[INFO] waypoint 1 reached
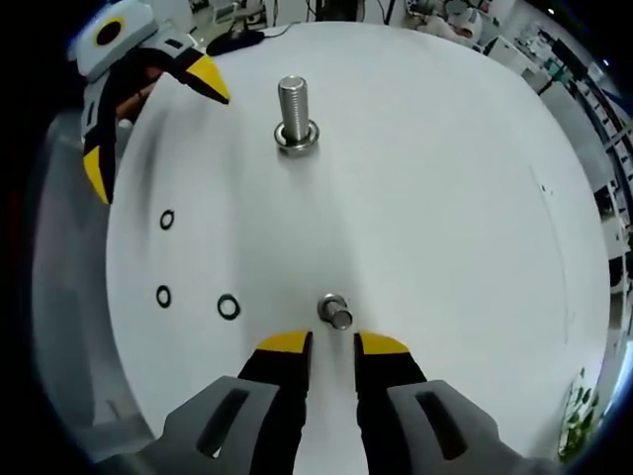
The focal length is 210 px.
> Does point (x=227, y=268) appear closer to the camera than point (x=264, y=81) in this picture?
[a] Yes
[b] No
a
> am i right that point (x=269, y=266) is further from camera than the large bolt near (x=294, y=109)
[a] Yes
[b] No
a
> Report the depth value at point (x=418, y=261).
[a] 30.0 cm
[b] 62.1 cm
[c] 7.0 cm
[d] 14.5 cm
d
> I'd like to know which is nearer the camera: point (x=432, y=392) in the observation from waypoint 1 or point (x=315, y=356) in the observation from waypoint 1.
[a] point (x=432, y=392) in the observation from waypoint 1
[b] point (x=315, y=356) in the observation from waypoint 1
a
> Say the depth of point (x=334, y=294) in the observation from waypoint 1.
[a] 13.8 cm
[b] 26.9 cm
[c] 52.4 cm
a
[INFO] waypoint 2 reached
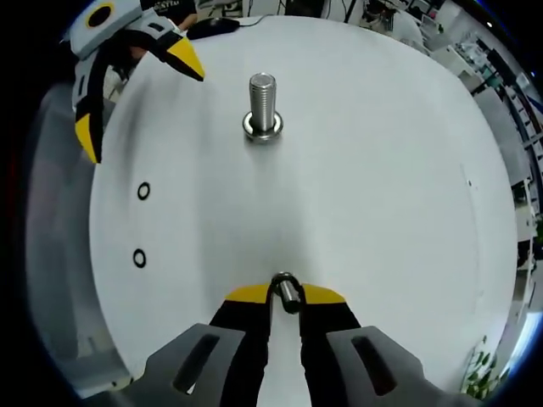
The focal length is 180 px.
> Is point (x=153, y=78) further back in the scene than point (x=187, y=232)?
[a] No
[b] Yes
b
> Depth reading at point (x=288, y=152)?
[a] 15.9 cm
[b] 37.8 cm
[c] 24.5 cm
a
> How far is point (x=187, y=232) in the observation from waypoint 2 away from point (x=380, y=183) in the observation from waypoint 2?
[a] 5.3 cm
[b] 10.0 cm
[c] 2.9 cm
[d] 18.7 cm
d
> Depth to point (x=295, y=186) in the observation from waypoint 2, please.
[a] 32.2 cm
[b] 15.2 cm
b
